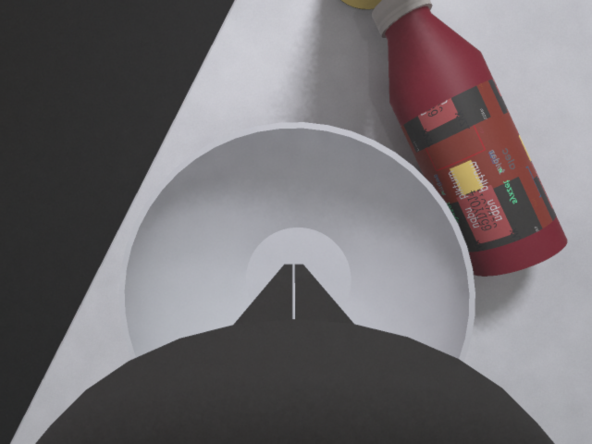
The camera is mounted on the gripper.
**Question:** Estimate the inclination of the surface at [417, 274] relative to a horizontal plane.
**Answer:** 45 degrees.

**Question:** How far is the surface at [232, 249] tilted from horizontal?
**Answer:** 34 degrees.

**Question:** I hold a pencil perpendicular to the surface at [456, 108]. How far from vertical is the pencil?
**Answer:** 12 degrees.

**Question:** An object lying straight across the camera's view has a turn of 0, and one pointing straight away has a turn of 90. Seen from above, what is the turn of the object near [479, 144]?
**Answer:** 64 degrees.

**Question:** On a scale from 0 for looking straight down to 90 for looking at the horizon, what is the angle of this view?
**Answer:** 5 degrees.

